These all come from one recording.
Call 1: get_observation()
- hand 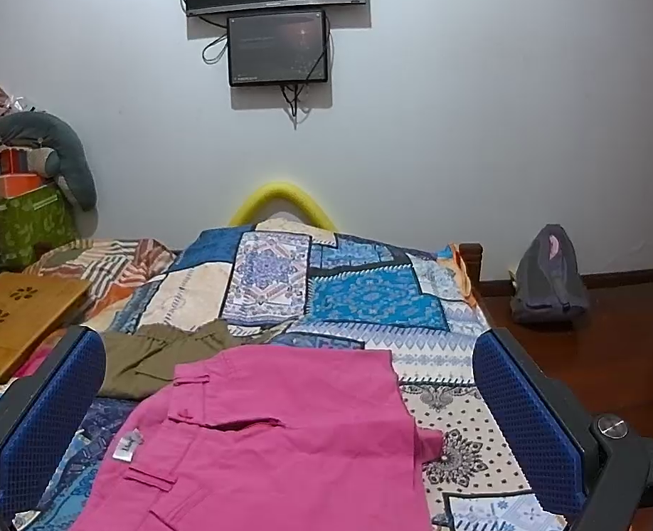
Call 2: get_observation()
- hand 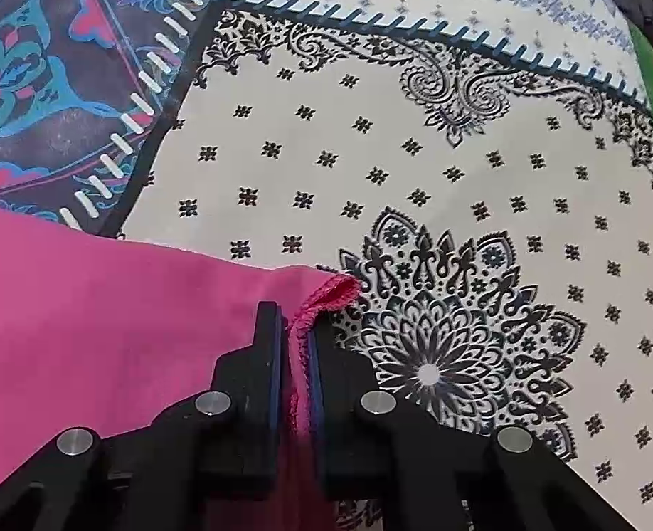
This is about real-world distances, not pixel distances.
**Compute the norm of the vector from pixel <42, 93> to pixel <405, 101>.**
0.5 feet

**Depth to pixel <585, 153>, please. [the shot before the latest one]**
5.7 feet

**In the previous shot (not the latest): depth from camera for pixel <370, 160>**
5.9 feet

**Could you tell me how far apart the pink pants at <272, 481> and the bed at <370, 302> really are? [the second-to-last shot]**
1.6 feet

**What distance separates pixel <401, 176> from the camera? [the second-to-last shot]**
6.0 feet

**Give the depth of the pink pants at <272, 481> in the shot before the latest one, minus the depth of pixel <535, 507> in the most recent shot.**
1.1 feet

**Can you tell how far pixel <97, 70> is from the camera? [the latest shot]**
0.5 feet

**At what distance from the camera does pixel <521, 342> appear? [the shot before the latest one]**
5.4 feet

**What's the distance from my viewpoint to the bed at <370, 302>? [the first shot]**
2.7 feet

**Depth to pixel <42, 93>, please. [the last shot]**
0.5 feet

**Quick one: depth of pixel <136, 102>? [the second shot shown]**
0.5 feet

